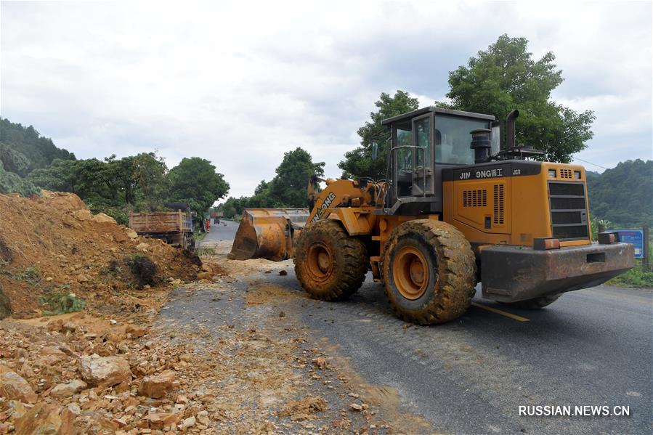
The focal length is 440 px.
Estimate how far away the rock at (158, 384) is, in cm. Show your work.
Edge pixels: (137, 391), (174, 380)
Physical span ≈ 33.5 cm
Span in pixels = √((174 - 137)² + (391 - 380)²) = 39 px
Depth = focal length · physical span / span in pixels = 440 · 33.5 / 39 = 377.9 cm
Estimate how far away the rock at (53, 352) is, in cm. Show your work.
Edge pixels: (40, 351), (65, 354)
Physical span ≈ 26.5 cm
Span in pixels = √((65 - 40)² + (354 - 351)²) = 25 px
Depth = focal length · physical span / span in pixels = 440 · 26.5 / 25 = 466.4 cm
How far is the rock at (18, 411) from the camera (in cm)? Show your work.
Edge pixels: (7, 410), (27, 410)
Physical span ≈ 15.0 cm
Span in pixels = 27 - 7 = 20 px
Depth = focal length · physical span / span in pixels = 440 · 15.0 / 20 = 330.0 cm
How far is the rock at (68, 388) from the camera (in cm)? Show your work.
Edge pixels: (50, 394), (86, 383)
Physical span ≈ 32.2 cm
Span in pixels = √((86 - 50)² + (394 - 383)²) = 38 px
Depth = focal length · physical span / span in pixels = 440 · 32.2 / 38 = 372.8 cm
